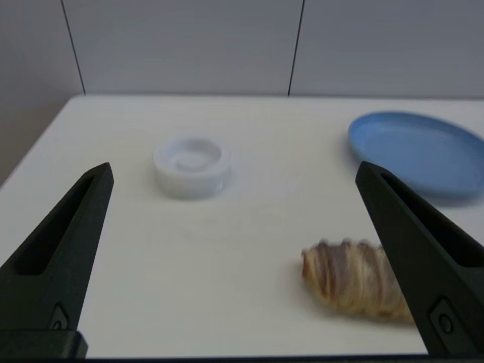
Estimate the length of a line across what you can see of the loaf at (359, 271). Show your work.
Real size ≈ 6.9 cm
Endpoints: (353, 315), (365, 240)
Apparent size = √((365 − 353)² + (315 − 240)²) = 76 px
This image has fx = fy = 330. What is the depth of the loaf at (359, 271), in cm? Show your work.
Depth = focal length × real size / apparent size = 330 × 6.9 / 76 = 30.0 cm
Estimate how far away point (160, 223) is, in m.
0.377
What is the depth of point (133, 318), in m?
0.288
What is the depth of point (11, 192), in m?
0.417
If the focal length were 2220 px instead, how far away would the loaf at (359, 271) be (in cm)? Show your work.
Depth = focal length × real size / apparent size = 2220 × 6.9 / 76 = 201.6 cm
